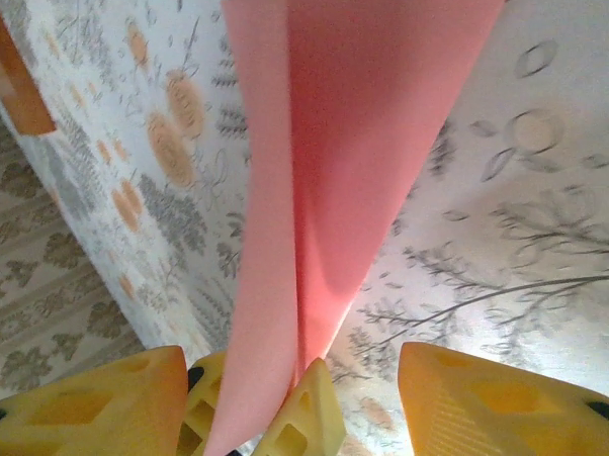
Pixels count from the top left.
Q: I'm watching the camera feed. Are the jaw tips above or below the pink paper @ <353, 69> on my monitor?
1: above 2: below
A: 2
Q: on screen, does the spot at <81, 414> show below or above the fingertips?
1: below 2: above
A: 1
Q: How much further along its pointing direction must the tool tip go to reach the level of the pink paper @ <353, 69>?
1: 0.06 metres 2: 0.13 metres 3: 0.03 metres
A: 3
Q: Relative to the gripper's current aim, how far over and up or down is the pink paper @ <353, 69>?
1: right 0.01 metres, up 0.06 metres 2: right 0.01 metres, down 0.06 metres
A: 1
